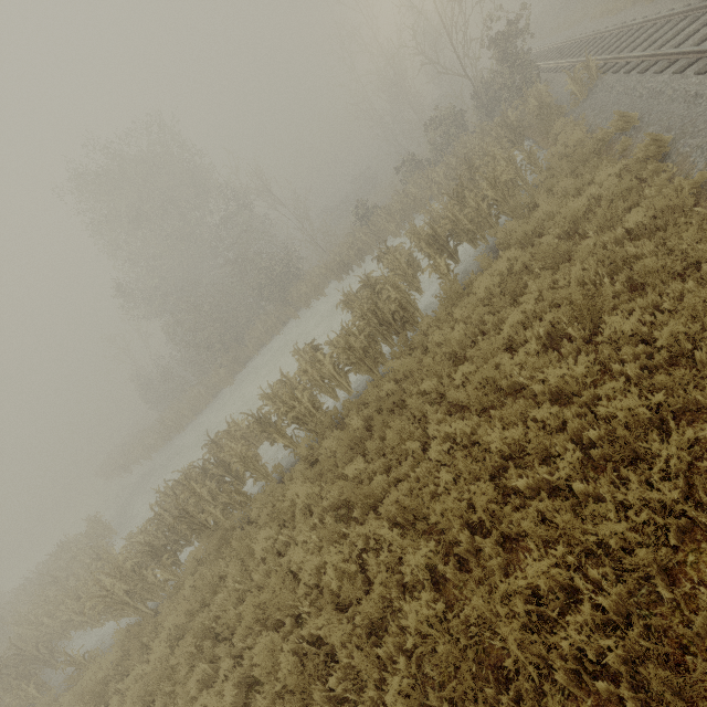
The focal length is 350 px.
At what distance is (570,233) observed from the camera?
7.98m

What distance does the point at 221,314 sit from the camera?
3172cm

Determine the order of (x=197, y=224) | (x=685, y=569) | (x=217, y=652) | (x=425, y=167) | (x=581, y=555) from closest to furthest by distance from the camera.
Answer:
1. (x=685, y=569)
2. (x=581, y=555)
3. (x=217, y=652)
4. (x=425, y=167)
5. (x=197, y=224)

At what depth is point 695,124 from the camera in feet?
23.2

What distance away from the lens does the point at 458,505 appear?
16.8 feet

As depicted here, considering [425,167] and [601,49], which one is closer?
[601,49]

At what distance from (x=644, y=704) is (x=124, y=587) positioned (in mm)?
12237

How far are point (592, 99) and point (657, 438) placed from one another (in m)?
13.5

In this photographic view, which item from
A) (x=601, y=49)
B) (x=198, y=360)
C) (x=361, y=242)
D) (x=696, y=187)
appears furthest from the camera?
(x=198, y=360)

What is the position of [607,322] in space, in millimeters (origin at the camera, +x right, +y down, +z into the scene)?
(3947, -490, 5504)

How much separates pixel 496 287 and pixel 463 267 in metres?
3.80

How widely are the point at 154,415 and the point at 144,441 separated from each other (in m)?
22.3

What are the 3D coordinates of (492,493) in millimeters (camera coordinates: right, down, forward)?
(1894, 1909, 4828)

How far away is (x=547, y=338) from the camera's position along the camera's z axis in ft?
21.5

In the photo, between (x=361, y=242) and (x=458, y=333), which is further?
(x=361, y=242)

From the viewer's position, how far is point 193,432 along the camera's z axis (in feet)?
82.6

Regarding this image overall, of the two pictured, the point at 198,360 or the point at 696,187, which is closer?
the point at 696,187

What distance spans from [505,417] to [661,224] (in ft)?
14.9

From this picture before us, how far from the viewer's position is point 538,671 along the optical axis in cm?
330

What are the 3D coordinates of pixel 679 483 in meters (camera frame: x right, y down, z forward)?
(3.29, 1.31, 3.56)

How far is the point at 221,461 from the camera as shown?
12.0 metres

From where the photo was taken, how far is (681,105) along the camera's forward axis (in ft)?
26.0

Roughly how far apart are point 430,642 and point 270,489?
5882mm
